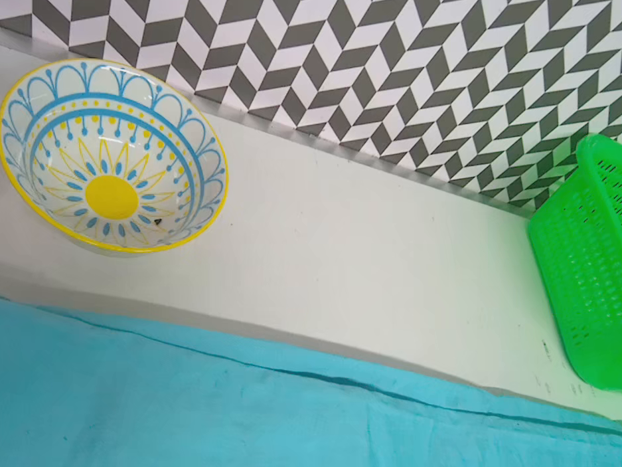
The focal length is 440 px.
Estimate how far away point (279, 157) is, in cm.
40.3
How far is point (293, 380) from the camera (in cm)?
30.4
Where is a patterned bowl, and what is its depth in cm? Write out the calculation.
Position in the image: (113, 158)
Opposite edges: (74, 237), (148, 76)
Apparent span = √((148 − 74)² + (237 − 76)²) = 177 px
True span ≈ 12.1 cm
Distance = focal length × true span ÷ apparent span = 440 × 12.1 ÷ 177 = 30.1 cm
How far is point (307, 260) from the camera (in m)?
0.370
